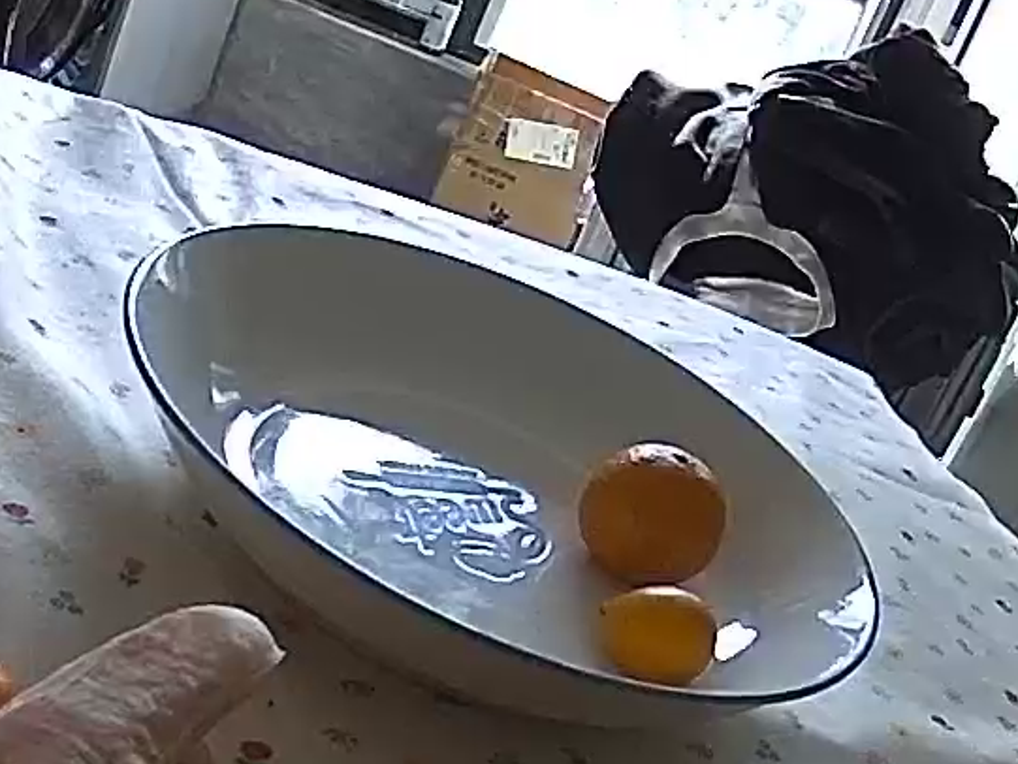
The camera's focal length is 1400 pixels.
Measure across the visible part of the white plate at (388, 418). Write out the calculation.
True size: about 19.2 cm
Edge pixels: (124, 304), (851, 668)
Apparent size = sqrt((851 - 124)^2 + (668 - 304)^2) = 813 px
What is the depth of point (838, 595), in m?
0.345
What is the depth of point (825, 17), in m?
2.611
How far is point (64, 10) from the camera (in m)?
1.904
